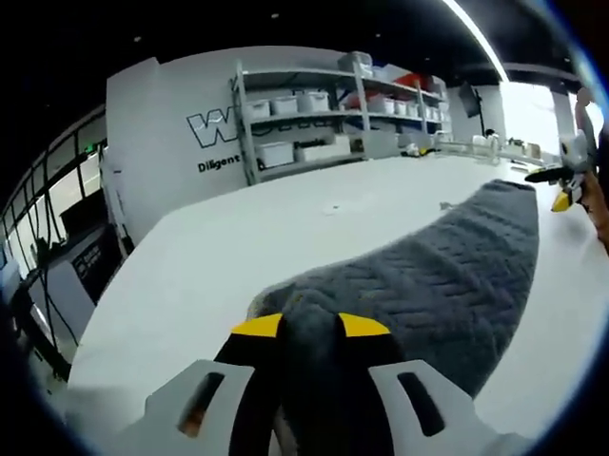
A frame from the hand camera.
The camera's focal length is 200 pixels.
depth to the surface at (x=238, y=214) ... 481 mm
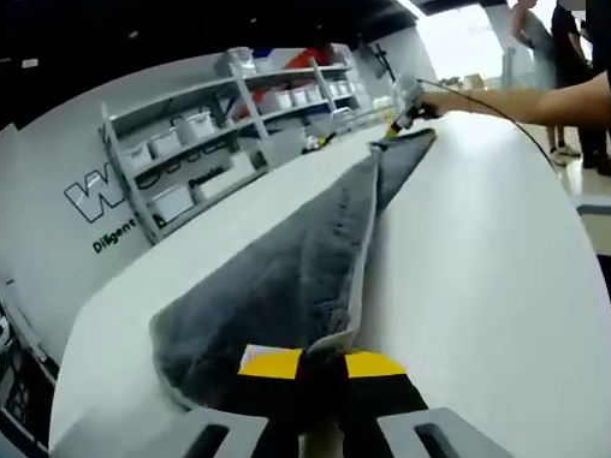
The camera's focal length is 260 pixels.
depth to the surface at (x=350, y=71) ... 4601 mm
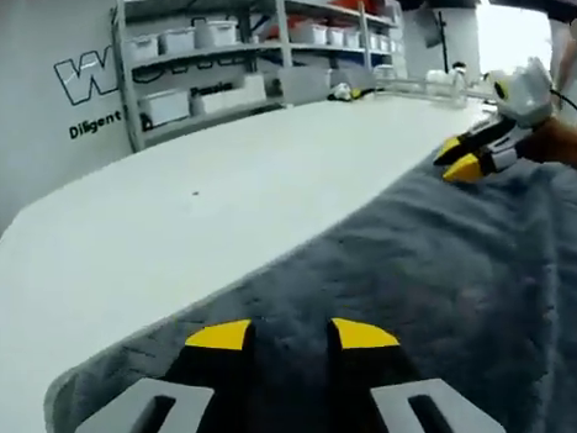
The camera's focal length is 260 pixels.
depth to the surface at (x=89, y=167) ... 1844 mm
